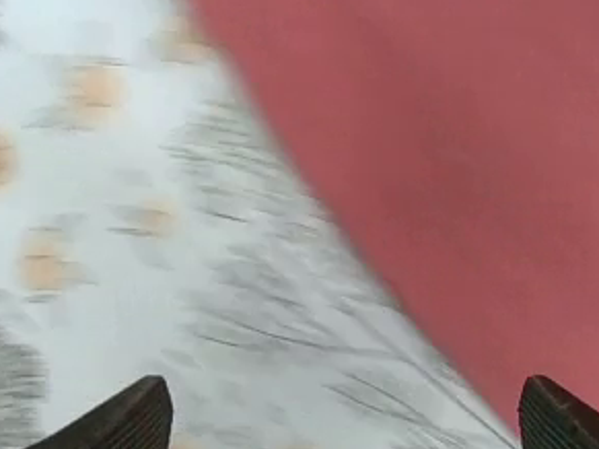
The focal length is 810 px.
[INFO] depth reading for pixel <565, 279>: 8.7 in
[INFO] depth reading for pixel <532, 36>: 8.5 in
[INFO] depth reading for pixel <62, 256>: 10.1 in
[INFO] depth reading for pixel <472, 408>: 9.2 in
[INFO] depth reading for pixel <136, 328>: 10.0 in
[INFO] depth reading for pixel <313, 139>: 9.2 in
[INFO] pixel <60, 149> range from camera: 9.9 in
